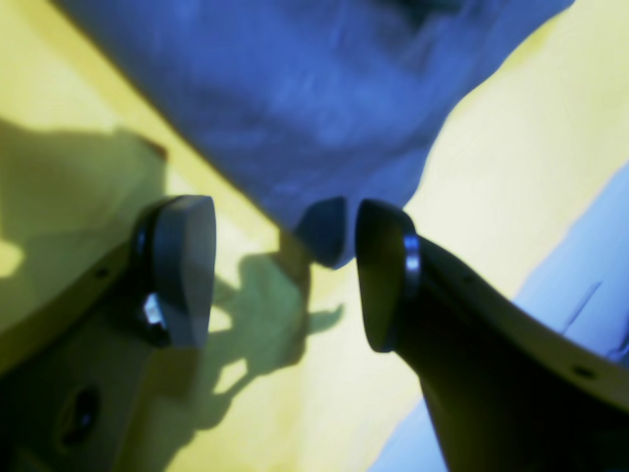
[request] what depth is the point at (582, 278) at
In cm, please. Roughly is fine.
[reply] It's about 41 cm away.
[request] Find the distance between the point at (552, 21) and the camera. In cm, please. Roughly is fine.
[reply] Close to 19 cm.
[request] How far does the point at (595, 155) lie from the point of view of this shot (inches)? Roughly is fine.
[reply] It's roughly 11 in from the lens.
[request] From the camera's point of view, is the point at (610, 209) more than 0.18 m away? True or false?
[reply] true
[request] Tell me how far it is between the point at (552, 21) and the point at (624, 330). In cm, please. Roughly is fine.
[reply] Looks like 68 cm.
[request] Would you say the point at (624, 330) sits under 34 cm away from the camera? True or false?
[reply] false
